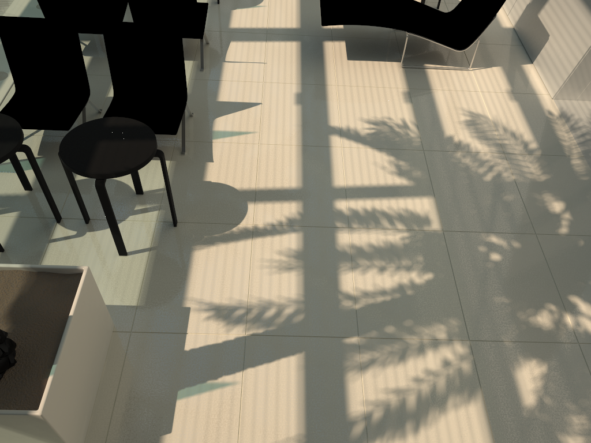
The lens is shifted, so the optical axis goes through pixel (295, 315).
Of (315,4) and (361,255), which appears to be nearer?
(361,255)

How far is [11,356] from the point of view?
2.71 metres

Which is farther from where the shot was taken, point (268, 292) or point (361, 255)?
point (361, 255)

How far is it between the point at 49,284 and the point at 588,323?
3829 millimetres

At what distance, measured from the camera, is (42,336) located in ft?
9.35

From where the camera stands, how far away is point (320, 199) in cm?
454

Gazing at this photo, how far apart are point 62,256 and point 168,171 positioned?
1282mm

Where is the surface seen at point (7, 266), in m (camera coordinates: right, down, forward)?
(-1.77, -0.30, 3.09)

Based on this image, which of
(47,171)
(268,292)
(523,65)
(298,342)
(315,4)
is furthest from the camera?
(315,4)

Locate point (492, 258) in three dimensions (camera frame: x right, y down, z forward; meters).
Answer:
(1.64, -0.48, 4.20)

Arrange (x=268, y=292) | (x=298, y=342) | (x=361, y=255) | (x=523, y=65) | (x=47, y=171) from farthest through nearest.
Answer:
(x=523, y=65)
(x=47, y=171)
(x=361, y=255)
(x=268, y=292)
(x=298, y=342)

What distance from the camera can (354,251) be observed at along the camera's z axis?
4180 mm

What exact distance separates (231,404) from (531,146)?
4103mm

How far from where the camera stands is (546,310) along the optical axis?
12.8ft

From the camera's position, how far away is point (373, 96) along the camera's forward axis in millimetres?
5569

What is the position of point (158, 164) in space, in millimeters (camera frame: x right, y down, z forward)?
(-1287, -1418, 4725)

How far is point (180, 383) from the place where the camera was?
11.1 feet

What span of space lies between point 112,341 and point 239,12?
519 cm

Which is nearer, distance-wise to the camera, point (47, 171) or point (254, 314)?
point (254, 314)

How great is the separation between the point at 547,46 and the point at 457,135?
1.97m

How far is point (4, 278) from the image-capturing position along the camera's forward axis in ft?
10.1

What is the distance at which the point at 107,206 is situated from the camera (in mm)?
3616

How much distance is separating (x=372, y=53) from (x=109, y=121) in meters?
3.73
